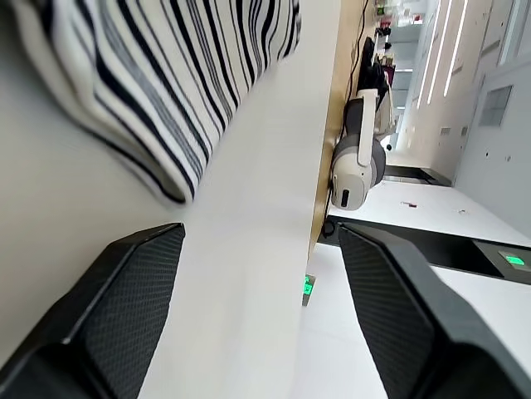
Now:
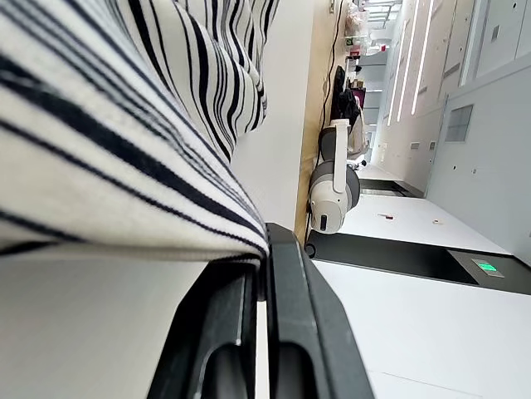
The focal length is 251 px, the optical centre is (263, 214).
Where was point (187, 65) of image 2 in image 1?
out of view
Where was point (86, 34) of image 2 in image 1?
out of view
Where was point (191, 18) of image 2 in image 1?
out of view
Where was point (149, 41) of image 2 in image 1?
out of view
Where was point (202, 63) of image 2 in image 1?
out of view
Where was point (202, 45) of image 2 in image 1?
out of view
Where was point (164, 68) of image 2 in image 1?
out of view
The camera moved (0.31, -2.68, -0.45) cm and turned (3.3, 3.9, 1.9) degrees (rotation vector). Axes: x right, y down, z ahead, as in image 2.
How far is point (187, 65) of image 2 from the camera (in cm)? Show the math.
Match in image 1: out of view, so can't triangulate
Depth ≈ 10.4 cm
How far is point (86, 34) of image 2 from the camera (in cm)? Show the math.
Match in image 1: out of view, so can't triangulate
Depth ≈ 4.3 cm
